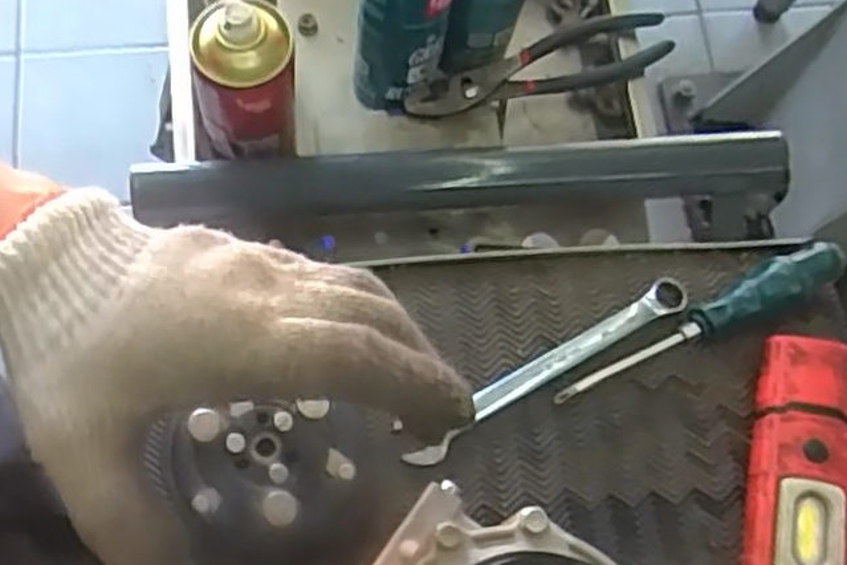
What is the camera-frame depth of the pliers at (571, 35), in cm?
67.0
